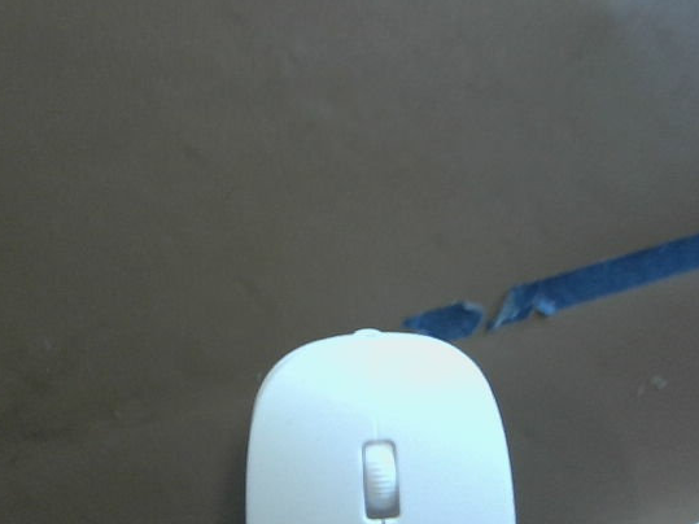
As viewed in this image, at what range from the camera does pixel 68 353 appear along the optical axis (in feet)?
0.525

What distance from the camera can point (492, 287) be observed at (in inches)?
6.61

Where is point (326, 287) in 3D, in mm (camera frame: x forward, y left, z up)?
(164, 6, -7)

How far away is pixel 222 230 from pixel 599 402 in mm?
117

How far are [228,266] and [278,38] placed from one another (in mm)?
61

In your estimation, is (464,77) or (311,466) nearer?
(311,466)

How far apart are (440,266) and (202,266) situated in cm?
6.4

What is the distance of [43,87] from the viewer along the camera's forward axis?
151mm

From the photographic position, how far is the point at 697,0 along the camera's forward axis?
163 millimetres

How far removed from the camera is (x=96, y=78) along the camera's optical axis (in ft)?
0.499

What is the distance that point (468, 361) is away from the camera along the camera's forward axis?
0.429 ft

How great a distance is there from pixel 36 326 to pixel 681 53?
0.618 feet

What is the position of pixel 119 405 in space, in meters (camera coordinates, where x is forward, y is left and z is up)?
(0.163, 0.062, -0.039)

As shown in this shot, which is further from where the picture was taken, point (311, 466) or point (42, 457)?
point (42, 457)

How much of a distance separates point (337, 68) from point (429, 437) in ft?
0.311

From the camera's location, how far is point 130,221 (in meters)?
0.157

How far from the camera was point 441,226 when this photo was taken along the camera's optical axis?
165mm

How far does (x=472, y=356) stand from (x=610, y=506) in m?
0.062

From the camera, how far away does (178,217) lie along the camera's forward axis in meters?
0.158

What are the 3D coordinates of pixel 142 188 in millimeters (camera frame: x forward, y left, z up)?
(157, 54, 19)
